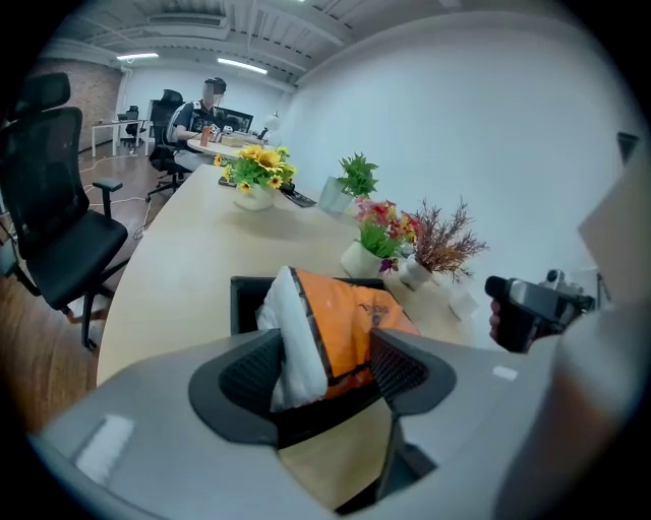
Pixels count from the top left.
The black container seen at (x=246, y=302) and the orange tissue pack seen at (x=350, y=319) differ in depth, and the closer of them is the orange tissue pack.
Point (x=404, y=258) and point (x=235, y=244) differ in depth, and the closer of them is point (x=235, y=244).
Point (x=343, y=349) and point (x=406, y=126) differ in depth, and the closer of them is point (x=343, y=349).
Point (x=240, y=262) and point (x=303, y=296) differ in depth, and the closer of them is point (x=303, y=296).
